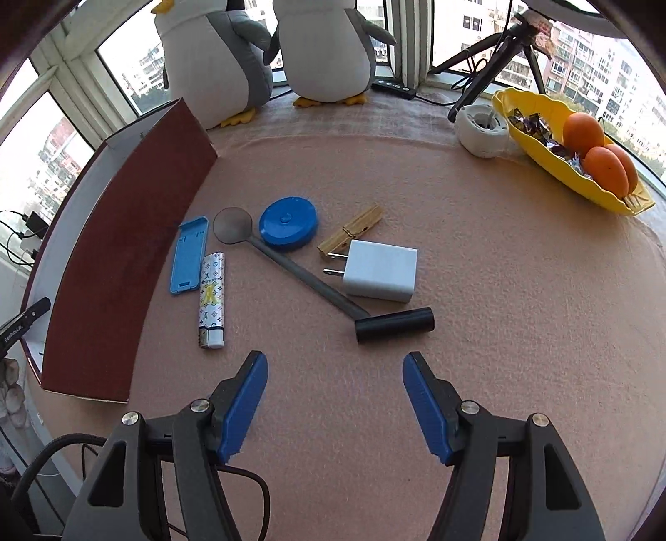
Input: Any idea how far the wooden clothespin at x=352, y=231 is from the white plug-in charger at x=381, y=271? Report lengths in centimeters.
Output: 4.6 cm
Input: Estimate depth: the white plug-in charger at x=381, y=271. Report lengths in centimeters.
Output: 16.5 cm
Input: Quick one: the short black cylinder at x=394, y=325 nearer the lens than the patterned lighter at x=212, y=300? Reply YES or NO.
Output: YES
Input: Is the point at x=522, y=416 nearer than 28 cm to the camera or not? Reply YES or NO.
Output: YES
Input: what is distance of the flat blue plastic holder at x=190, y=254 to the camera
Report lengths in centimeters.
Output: 21.9 cm
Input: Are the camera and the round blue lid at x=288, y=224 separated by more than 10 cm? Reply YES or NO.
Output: YES
